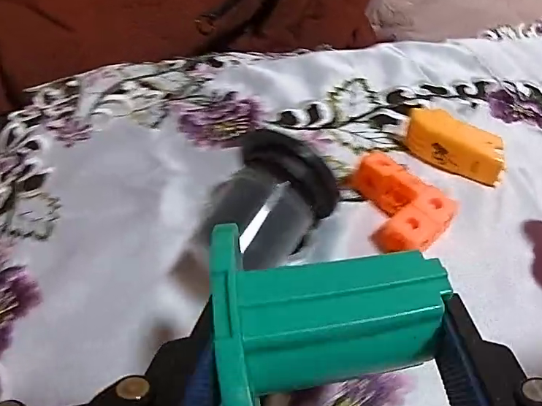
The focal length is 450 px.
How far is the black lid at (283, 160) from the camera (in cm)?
21.9
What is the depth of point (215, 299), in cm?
10.6
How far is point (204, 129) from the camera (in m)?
0.30
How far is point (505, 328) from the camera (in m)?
0.21
